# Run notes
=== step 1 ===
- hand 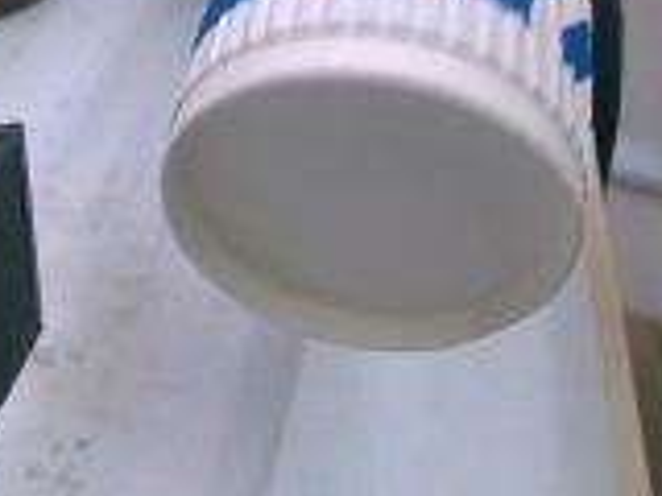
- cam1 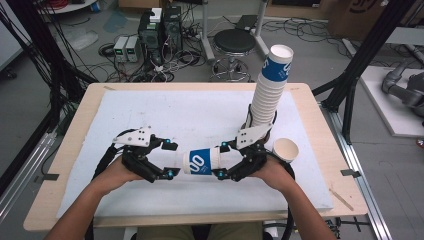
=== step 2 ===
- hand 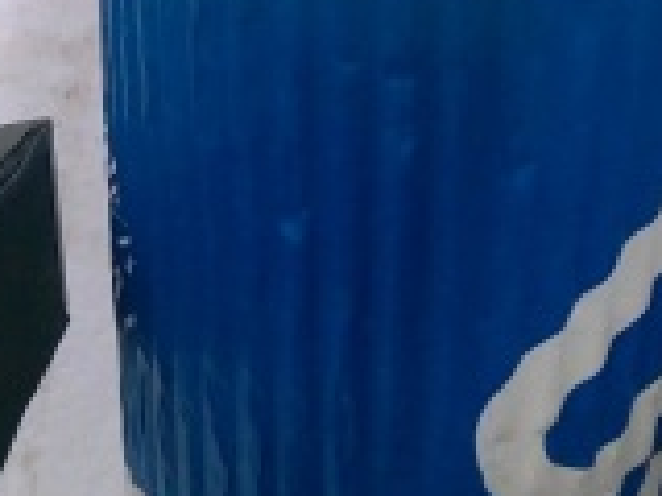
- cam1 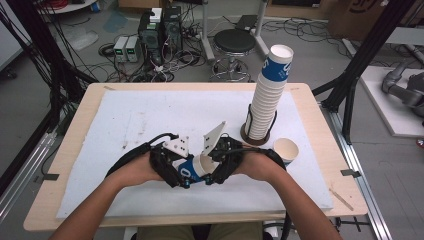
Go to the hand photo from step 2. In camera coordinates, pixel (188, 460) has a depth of 8 cm.
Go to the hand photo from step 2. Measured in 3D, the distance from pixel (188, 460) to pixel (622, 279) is 4 cm.
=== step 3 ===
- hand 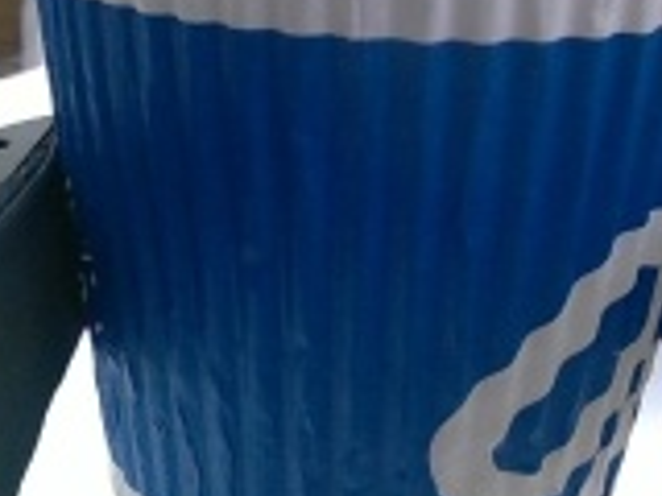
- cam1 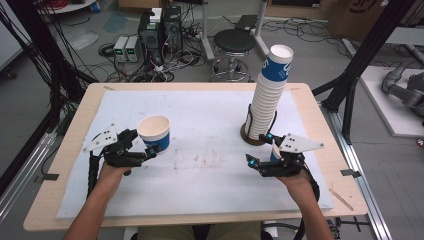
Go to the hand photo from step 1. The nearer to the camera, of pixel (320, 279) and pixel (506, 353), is pixel (320, 279).
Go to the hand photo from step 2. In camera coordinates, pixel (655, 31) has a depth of 6 cm.
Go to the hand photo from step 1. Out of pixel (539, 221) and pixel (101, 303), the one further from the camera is pixel (101, 303).
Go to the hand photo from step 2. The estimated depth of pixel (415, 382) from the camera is 7 cm.
